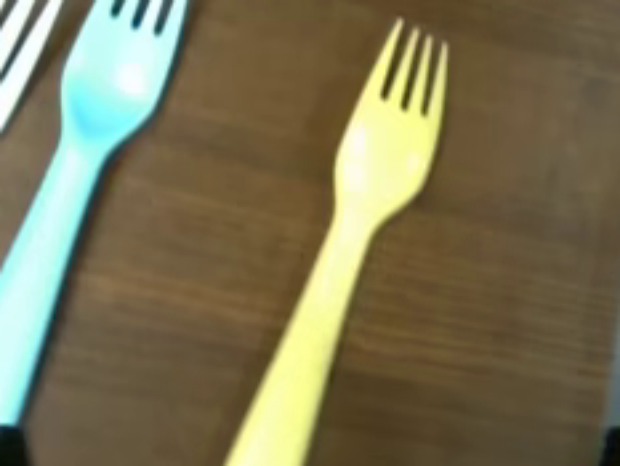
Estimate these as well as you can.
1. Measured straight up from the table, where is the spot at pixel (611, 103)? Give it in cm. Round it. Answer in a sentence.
It's 0 cm up.
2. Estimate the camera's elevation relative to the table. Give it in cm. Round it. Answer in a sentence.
It's 24 cm up.
